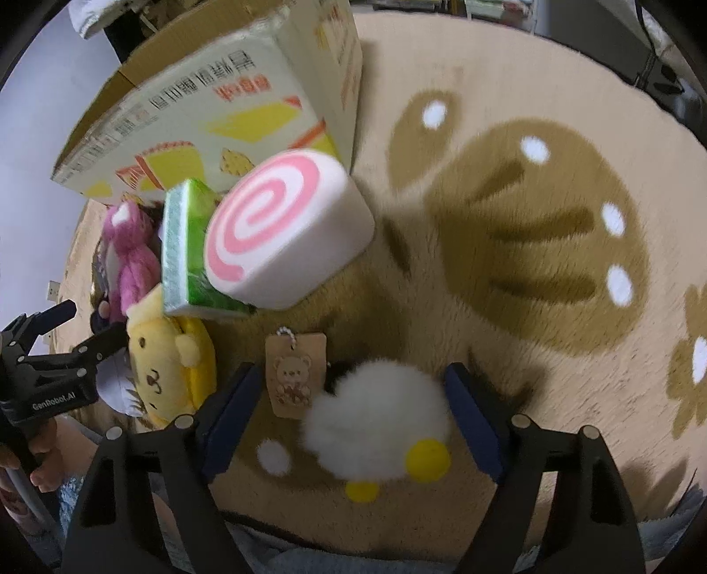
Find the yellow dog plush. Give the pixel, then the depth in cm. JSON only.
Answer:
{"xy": [172, 371], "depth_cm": 13.0}

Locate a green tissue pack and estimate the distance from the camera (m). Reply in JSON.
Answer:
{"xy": [186, 252], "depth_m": 0.113}

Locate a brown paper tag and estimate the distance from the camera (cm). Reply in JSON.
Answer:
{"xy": [296, 375], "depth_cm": 14.2}

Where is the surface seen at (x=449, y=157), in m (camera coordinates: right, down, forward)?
(0.057, -0.080, 0.139)

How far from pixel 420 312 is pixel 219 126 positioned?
133 millimetres

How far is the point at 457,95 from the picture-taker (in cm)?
14.5

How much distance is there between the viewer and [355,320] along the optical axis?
0.14m

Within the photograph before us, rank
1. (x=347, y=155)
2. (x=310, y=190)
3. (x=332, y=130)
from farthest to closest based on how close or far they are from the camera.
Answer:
1. (x=347, y=155)
2. (x=332, y=130)
3. (x=310, y=190)

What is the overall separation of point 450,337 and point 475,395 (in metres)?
0.05

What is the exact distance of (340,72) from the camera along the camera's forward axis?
0.392 ft

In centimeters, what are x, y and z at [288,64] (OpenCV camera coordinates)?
(-2.4, -8.5, 7.3)

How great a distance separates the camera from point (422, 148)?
0.475 feet

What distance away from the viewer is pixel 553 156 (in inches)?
4.78

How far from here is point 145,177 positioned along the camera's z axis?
136 millimetres

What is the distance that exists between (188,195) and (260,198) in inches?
2.03

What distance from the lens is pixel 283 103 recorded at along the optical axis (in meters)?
0.09

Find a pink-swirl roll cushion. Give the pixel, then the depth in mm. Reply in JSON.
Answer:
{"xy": [283, 230], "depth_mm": 100}

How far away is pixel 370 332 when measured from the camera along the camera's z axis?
5.41 inches

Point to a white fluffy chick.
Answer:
(380, 419)

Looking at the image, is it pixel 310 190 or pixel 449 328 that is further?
pixel 449 328

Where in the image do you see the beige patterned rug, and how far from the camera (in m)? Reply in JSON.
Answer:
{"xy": [530, 220], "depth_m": 0.122}

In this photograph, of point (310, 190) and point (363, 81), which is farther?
point (363, 81)

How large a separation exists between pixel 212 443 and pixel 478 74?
0.882 ft
